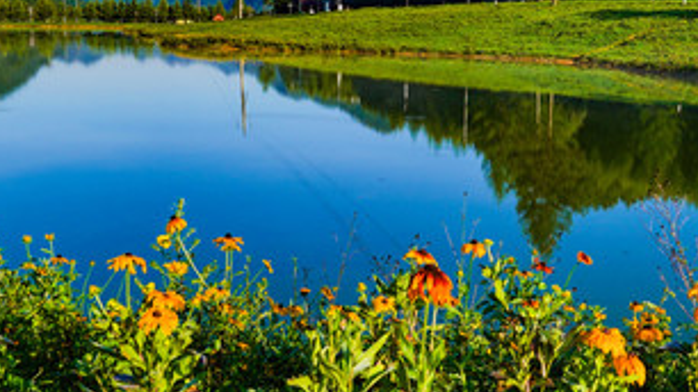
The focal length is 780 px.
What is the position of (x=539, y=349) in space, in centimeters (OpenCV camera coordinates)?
(100, 80, 399)

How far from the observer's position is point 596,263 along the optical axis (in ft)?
27.0

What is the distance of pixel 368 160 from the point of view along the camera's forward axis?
49.5ft

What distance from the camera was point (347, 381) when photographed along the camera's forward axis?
296 centimetres

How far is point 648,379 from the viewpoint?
15.2 feet

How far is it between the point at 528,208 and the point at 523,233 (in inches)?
57.0

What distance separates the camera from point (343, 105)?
79.6 feet

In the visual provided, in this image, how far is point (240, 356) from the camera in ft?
16.4

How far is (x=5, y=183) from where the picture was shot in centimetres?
1301

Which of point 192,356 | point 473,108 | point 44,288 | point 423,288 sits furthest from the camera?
point 473,108

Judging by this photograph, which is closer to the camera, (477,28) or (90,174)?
(90,174)

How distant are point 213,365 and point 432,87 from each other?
2432 cm

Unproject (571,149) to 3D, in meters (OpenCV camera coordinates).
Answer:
(4.57, -0.96, 15.50)

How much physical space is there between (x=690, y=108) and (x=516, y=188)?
1184cm

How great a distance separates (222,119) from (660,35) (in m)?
29.4

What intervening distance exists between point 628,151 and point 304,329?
1170cm

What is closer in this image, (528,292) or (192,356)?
(192,356)

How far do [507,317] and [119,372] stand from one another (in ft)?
6.92

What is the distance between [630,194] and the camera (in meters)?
11.7

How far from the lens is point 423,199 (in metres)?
11.7

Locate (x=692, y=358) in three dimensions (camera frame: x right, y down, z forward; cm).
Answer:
(187, 89, 408)

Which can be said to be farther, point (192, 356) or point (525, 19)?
point (525, 19)

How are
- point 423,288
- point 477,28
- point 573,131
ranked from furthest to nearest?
point 477,28
point 573,131
point 423,288
